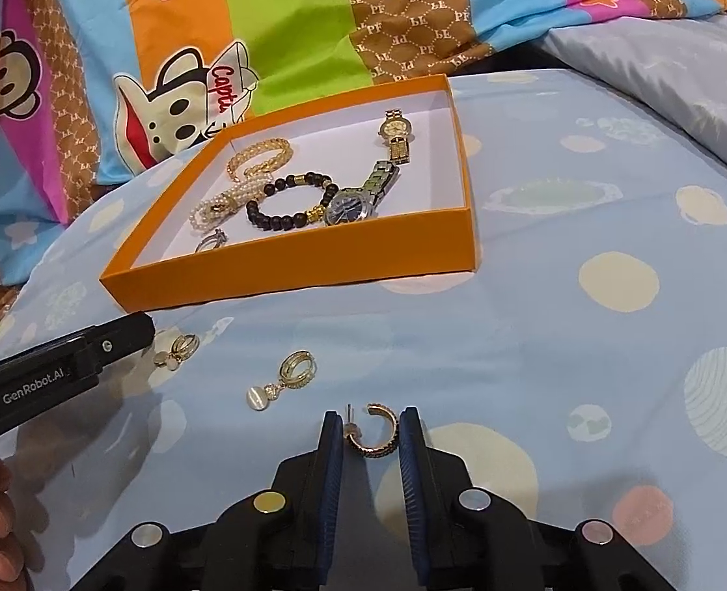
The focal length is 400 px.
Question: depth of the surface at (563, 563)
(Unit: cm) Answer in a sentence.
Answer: It's about 6 centimeters away.

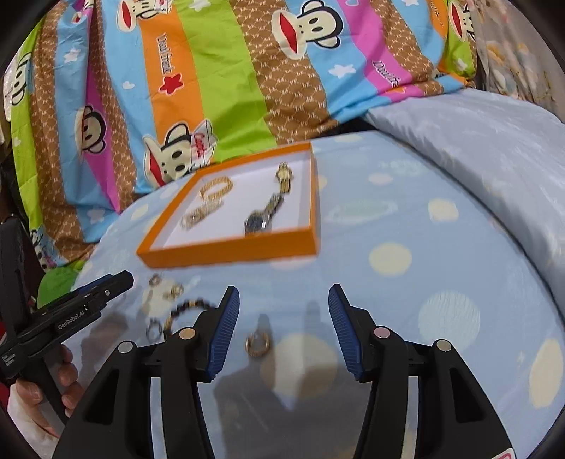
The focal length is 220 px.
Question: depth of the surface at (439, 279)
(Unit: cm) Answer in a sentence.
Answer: It's about 13 centimeters away.

